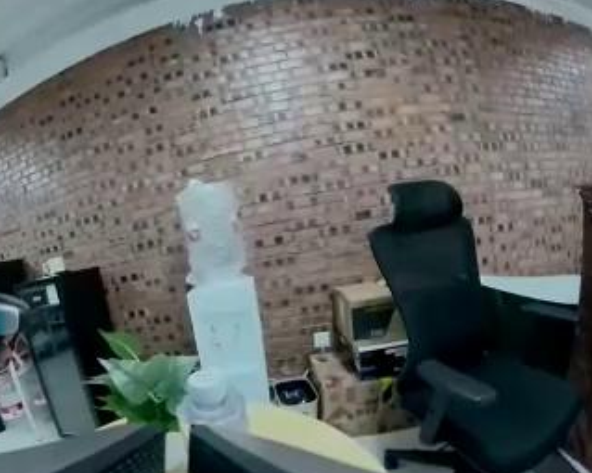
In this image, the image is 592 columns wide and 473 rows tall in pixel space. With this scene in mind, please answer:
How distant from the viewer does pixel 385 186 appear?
70.20 inches

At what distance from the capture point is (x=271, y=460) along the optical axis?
70mm

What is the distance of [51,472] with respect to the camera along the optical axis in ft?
0.11

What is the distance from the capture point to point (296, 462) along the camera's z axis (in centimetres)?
7.0
